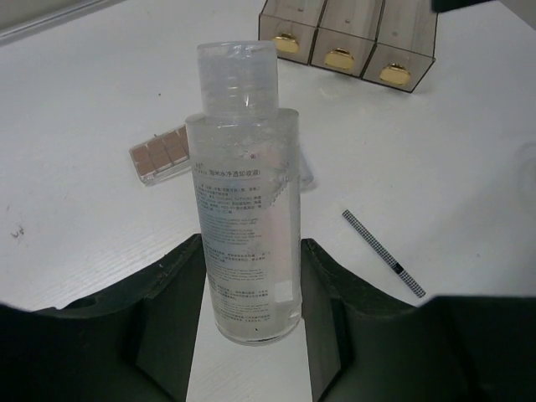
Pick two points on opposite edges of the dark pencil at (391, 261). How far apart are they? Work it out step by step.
True size ≈ 12.9 cm
Edge pixels: (344, 211), (423, 296)
Apparent size = √((423 - 344)² + (296 - 211)²) = 116 px
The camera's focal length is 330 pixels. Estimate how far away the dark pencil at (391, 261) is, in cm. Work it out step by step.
Distance from the camera = focal length · true size / apparent size = 330 · 12.9 / 116 = 36.7 cm
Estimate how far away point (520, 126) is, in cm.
46.1
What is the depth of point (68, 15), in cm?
49.8
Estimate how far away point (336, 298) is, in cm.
8.0
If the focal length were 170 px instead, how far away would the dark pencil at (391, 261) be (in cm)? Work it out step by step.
Distance from the camera = focal length · true size / apparent size = 170 · 12.9 / 116 = 18.9 cm
